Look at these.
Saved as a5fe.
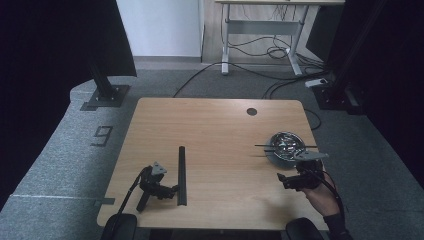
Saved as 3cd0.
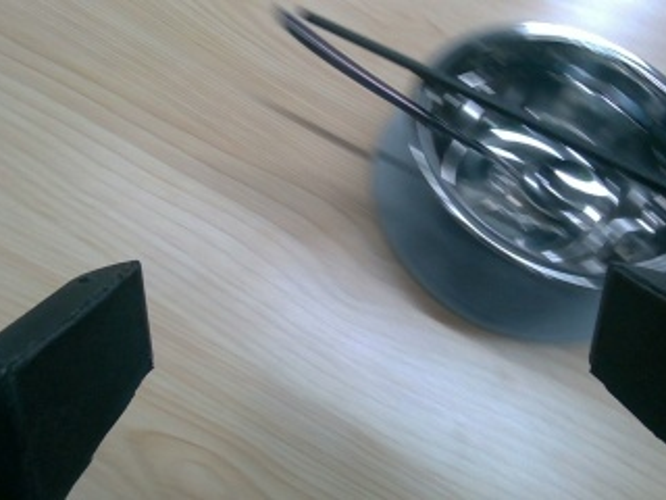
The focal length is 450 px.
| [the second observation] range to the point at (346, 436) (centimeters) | 17.8 |
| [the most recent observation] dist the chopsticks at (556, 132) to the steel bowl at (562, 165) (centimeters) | 1.8 |
